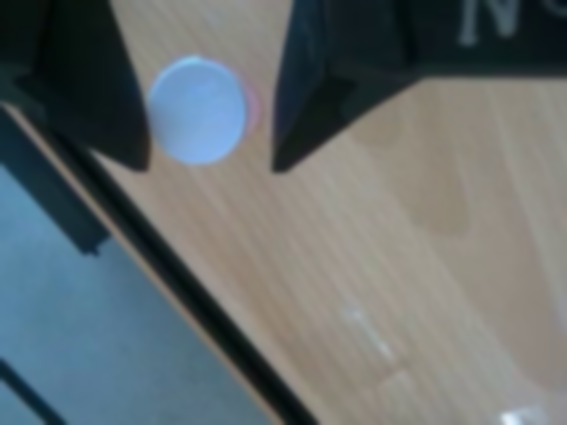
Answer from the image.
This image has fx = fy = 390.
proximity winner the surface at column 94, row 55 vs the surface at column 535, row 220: the surface at column 94, row 55
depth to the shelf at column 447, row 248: 0.165 m
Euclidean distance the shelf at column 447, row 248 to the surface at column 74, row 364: 1.502 m
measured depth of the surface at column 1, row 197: 1.135 m
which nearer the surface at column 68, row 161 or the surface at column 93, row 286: the surface at column 68, row 161
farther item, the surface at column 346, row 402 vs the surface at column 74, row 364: the surface at column 74, row 364
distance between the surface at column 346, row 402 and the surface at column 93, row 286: 1.220 m
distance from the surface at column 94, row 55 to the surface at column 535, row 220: 0.167 m
